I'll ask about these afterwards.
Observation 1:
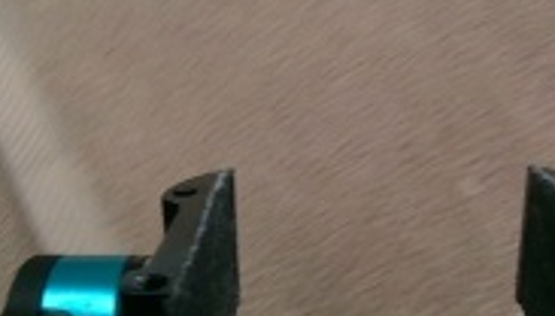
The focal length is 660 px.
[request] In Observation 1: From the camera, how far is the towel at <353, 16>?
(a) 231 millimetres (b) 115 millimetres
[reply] (a)
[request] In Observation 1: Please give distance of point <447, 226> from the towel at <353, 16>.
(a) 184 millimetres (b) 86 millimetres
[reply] (b)
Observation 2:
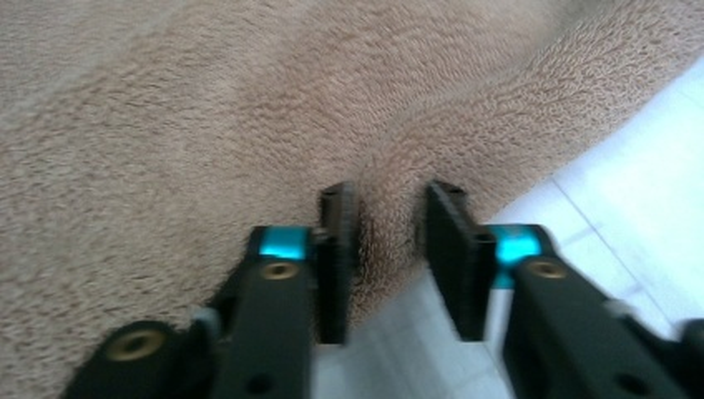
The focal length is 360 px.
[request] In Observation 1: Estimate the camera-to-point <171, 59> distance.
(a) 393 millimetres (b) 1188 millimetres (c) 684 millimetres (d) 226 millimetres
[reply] (d)
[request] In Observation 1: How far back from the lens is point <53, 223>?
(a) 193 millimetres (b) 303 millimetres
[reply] (a)
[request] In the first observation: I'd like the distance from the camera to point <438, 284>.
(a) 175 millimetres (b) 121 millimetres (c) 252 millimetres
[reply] (a)
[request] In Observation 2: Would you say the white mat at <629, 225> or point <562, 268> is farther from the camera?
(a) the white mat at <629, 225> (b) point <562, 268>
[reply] (a)
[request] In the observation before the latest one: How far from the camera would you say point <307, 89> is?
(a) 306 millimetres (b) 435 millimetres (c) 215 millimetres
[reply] (c)
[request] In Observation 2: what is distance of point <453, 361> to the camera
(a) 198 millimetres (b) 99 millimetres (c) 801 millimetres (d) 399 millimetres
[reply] (b)
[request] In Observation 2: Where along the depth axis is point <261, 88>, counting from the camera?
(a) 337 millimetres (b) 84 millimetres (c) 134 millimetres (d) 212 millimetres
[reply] (c)
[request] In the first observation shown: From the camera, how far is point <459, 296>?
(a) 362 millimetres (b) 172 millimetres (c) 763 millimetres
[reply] (b)
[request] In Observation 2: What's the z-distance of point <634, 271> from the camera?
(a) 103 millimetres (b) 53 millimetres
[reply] (a)
